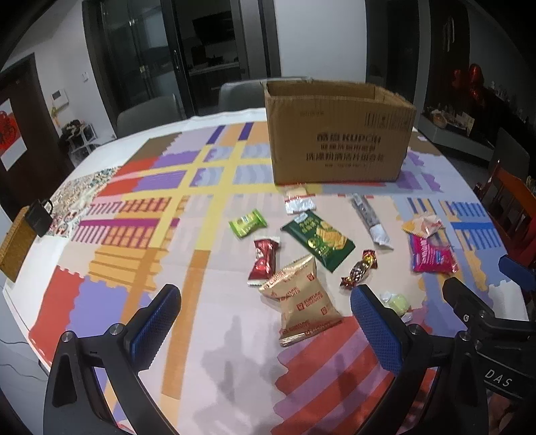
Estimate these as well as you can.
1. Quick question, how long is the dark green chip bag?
8.4 centimeters end to end.
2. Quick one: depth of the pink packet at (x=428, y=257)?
Depth: 20.1 centimeters.
